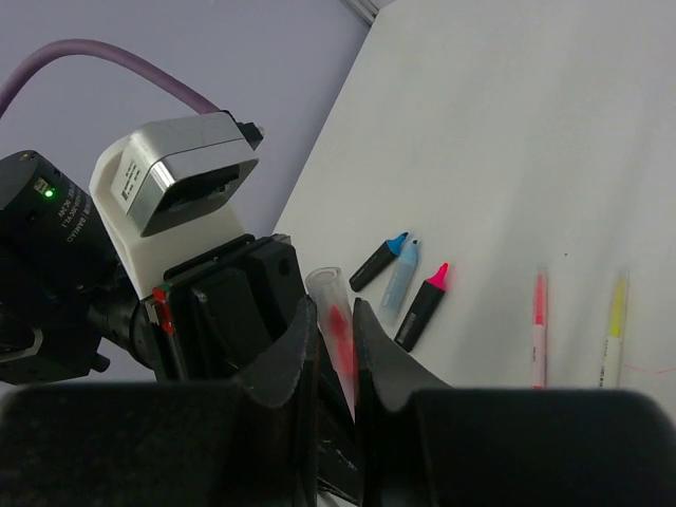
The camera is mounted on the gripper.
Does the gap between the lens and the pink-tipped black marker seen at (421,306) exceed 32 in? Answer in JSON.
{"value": false}
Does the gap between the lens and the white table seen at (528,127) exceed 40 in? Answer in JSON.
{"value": false}
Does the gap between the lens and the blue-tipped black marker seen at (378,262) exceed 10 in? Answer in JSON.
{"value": true}
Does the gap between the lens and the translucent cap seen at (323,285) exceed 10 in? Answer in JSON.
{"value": false}
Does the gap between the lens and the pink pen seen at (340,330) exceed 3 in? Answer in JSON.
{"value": true}
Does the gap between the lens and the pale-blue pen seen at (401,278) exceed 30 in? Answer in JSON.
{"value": false}
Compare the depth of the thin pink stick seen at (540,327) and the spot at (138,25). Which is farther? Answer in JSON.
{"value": "spot at (138,25)"}
